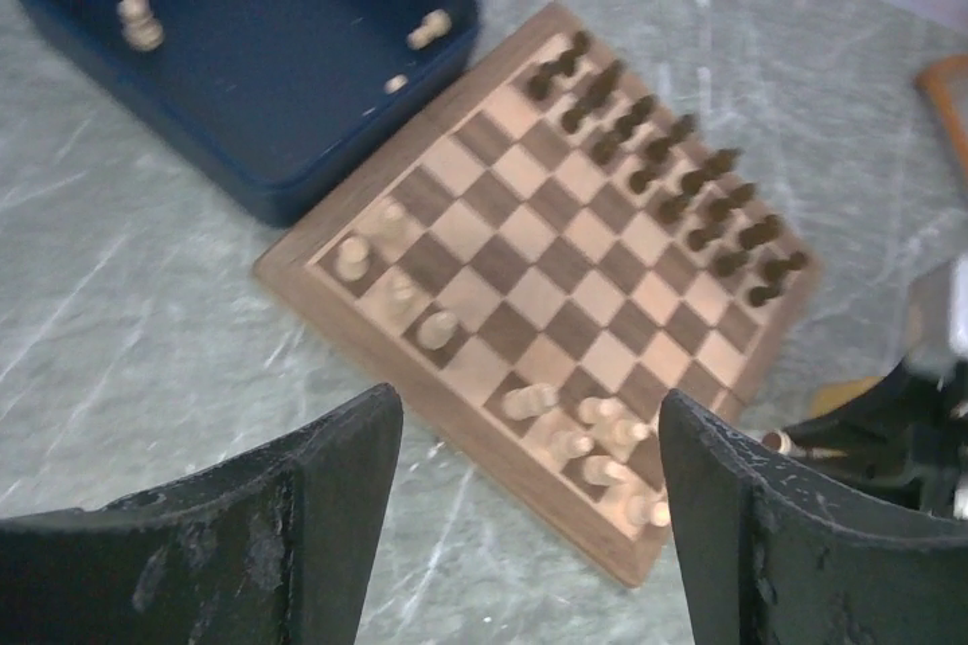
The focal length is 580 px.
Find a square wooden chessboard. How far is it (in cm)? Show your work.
Location: (500, 276)
Edge pixels: (398, 132), (731, 418)
Apparent size = √((731 − 398)² + (418 − 132)²) = 439 px
True size ≈ 28.5 cm
Depth = focal length × true size ÷ apparent size = 580 × 28.5 ÷ 439 = 37.7 cm
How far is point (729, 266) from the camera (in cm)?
41.0
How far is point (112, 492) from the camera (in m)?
0.29
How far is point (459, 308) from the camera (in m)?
0.34
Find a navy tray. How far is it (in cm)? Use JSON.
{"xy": [254, 90], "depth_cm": 35.0}
